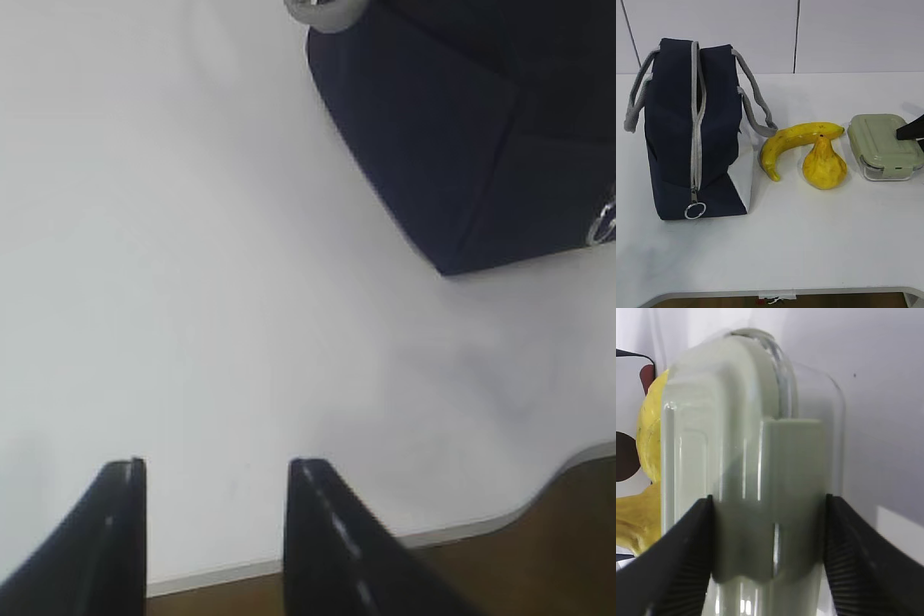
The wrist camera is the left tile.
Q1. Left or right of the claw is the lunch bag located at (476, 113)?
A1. Confirmed: right.

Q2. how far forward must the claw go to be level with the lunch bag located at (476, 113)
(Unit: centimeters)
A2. I'd say 23.8 cm.

